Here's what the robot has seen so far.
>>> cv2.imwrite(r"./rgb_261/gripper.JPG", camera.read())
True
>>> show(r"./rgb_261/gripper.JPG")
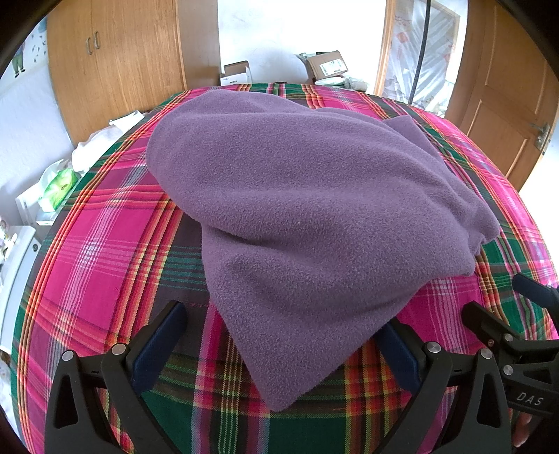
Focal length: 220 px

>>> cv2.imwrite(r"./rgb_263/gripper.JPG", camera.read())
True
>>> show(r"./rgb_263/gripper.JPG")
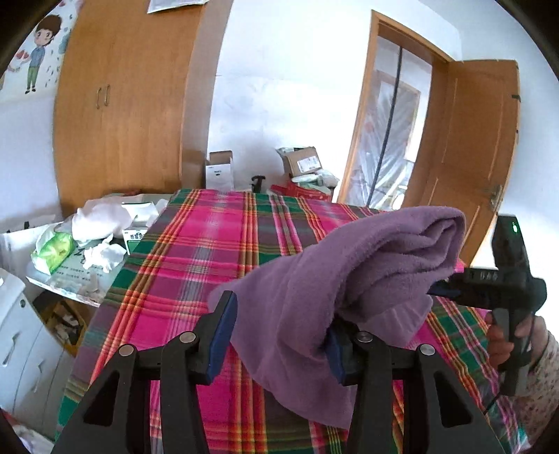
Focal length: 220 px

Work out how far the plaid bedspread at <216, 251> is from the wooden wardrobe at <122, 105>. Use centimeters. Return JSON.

{"value_cm": 83.4}

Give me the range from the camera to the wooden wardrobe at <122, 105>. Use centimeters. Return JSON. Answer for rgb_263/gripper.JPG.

{"value_cm": 58.6}

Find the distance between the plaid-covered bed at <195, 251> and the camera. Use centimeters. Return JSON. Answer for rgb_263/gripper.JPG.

{"value_cm": 32.3}

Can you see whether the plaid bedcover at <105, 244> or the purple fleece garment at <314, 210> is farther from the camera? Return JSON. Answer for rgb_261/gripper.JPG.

{"value": "plaid bedcover"}

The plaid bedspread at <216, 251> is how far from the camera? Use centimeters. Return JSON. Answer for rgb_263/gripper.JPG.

{"value_cm": 33.2}

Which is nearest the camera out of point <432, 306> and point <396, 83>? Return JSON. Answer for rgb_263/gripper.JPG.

{"value": "point <432, 306>"}

